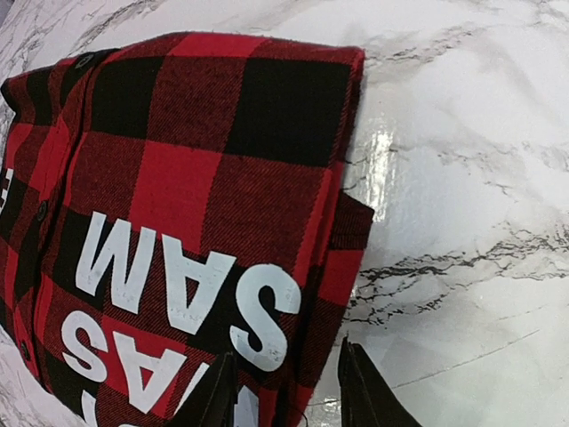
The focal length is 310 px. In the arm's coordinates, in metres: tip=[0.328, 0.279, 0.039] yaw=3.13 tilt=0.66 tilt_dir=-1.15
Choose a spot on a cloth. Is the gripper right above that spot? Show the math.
Cloth: pixel (180, 229)
Going straight down, the gripper lands at: (286, 359)
Offset right in the image ≈ -0.040 m
Offset up in the image ≈ 0.049 m
Image right, in the arm's axes = (cos(yaw), sin(yaw)) = (cos(3.13), sin(3.13)) = (-1.000, 0.012)
Image up, in the arm's axes = (-sin(yaw), cos(yaw)) = (-0.012, -1.000)
Move = offset right × image right + offset up × image up = -0.040 × (-1.000, 0.012) + 0.049 × (-0.012, -1.000) = (0.039, -0.049) m
Goal = tip + move = (0.328, 0.279) + (0.039, -0.049) = (0.367, 0.230) m
Distance to move = √(0.039² + (-0.049)²) = 0.063 m
Lined up (within 0.02 m)? 0.063 ≥ 0.02, so no
